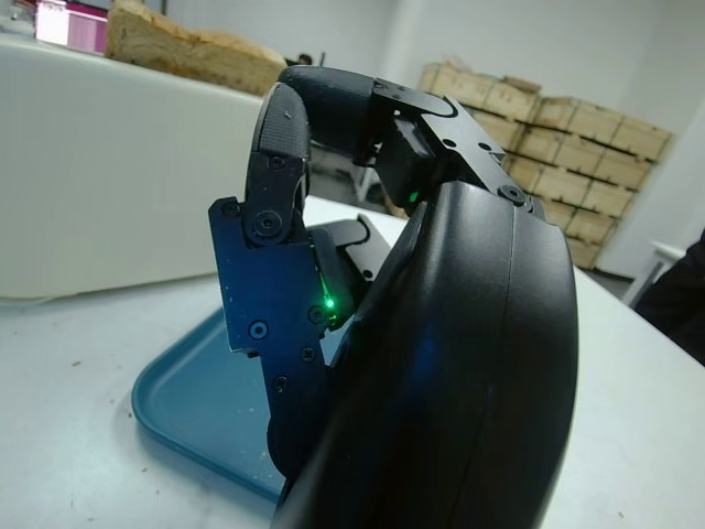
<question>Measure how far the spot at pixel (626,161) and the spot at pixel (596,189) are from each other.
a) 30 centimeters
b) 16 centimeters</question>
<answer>a) 30 centimeters</answer>
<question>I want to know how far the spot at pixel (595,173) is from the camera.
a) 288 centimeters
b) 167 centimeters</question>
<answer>a) 288 centimeters</answer>
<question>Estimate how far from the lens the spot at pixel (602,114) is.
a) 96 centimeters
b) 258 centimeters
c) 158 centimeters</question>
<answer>b) 258 centimeters</answer>
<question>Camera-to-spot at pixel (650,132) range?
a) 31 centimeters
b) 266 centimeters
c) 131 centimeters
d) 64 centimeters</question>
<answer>b) 266 centimeters</answer>
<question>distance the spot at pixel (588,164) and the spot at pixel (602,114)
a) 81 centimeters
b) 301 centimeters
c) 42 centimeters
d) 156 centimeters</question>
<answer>c) 42 centimeters</answer>
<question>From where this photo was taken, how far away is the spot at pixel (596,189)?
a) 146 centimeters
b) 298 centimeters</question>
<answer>b) 298 centimeters</answer>
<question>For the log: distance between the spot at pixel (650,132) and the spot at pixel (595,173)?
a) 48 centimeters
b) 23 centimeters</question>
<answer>a) 48 centimeters</answer>
